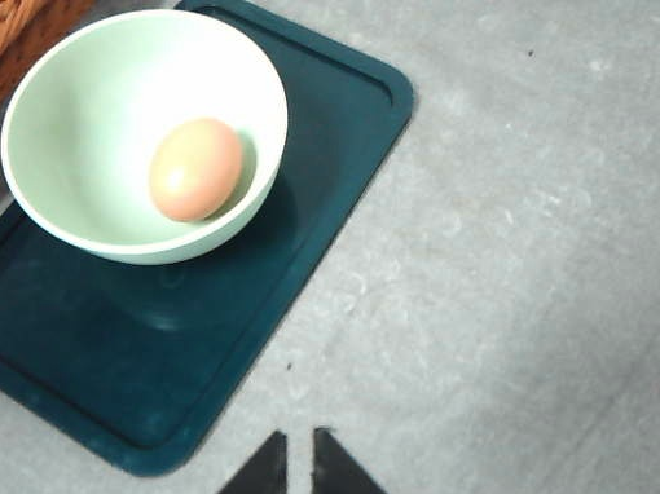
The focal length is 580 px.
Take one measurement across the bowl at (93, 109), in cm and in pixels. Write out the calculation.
Physical size ≈ 13.2 cm
Edge pixels: (1, 137), (285, 137)
Size in pixels = 285 − 1 = 284 px
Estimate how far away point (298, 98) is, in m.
0.347
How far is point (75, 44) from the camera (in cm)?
29.0
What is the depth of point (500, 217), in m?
0.320
